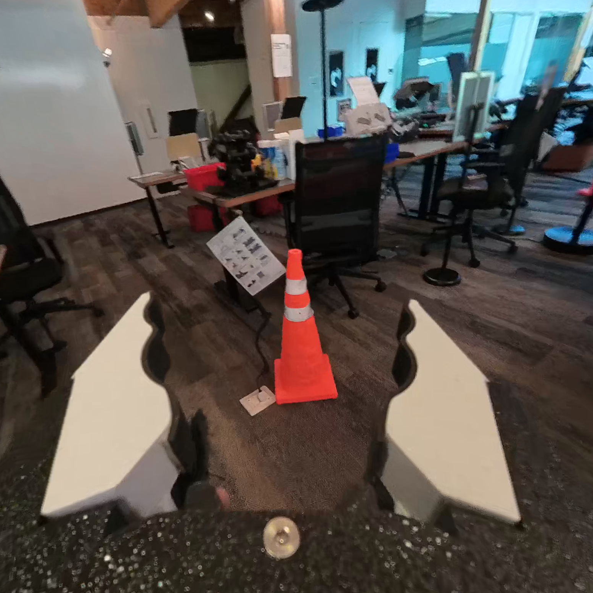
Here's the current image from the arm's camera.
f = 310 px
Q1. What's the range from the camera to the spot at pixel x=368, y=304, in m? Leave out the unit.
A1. 2.10

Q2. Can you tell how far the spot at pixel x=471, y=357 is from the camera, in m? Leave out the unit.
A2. 1.59

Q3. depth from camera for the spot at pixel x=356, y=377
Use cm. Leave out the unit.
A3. 153

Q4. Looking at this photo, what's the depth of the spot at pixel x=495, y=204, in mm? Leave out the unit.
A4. 2284

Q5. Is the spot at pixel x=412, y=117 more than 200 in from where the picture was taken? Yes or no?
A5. no

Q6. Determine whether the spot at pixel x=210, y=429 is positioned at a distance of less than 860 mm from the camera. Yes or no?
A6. no

